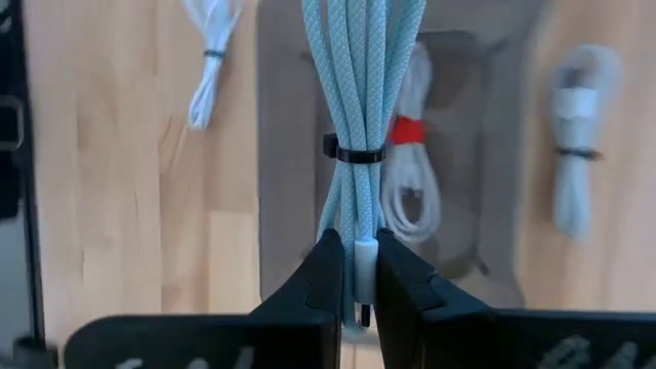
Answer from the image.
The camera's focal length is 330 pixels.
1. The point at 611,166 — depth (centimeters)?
About 21.4cm from the camera.
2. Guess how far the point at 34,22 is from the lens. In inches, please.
About 12.5in from the camera.
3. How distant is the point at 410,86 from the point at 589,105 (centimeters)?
10.7cm
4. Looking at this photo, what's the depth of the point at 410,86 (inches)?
Around 9.0in.
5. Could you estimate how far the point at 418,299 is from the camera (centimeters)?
Looks like 6.5cm.
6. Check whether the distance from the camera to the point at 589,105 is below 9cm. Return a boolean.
False
